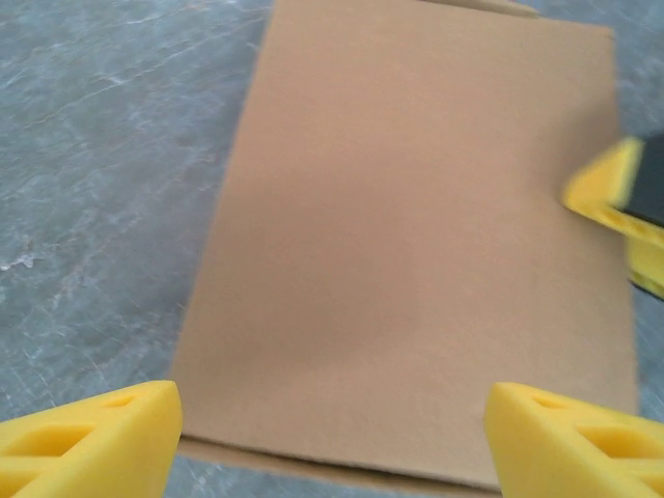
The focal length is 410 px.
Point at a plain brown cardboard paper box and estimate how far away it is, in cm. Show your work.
Pixel: (397, 265)
Endpoints: (209, 241), (621, 245)
Apparent span = sqrt((621 - 209)^2 + (245 - 241)^2) = 412 px
Real span: about 20.3 cm
Depth = focal length * real span / apparent span = 410 * 20.3 / 412 = 20.2 cm
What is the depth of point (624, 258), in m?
0.201
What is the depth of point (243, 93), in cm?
28.9
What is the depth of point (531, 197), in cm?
20.8
